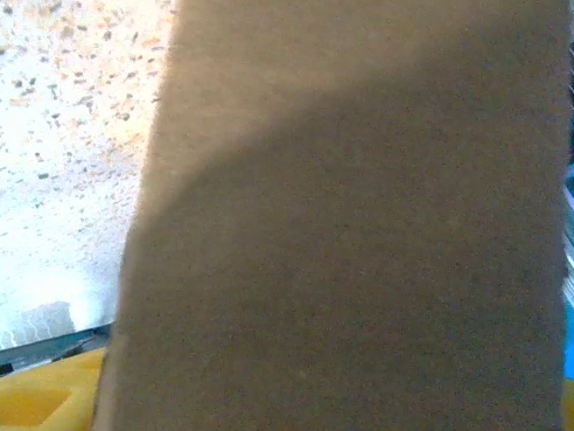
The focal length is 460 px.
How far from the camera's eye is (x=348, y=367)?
0.053 meters

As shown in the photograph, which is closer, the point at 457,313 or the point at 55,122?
the point at 457,313

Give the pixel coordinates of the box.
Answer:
[358, 223]

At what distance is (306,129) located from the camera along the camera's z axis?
55 millimetres

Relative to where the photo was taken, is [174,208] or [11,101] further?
[11,101]

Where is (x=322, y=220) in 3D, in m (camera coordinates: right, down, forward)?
(0.004, 0.001, 0.054)

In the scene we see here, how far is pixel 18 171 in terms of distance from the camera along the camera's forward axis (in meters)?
0.143

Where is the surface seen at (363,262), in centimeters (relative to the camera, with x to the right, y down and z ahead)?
(0.9, 0.6, 5.4)

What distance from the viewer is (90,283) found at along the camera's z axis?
1.155 ft

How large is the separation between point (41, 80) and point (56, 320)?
37.0 centimetres

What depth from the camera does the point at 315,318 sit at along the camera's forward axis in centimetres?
5.3

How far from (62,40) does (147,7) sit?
0.068 feet

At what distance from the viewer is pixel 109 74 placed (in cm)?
12.1

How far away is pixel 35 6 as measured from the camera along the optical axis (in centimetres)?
8.8

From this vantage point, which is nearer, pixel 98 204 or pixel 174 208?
pixel 174 208

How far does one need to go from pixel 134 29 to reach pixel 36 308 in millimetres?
294

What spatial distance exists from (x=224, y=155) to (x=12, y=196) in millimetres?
135

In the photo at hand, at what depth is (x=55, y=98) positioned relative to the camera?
11.9 cm
